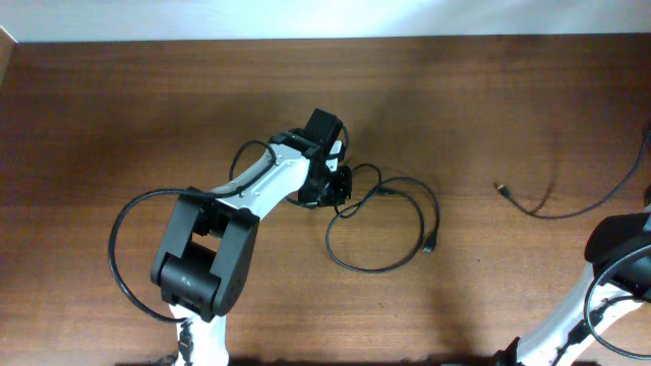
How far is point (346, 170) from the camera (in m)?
0.84
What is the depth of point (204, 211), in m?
0.53
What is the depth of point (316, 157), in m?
0.69
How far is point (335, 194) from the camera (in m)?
0.83
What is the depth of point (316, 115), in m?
0.76
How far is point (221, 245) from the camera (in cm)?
49.7
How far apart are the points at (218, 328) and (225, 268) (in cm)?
15.4
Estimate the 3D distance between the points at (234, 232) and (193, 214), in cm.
5.1
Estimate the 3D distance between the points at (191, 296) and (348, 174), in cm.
40.4
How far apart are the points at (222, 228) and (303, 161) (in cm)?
16.4
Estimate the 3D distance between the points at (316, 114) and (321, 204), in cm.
17.8
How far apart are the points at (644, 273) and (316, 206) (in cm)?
50.8
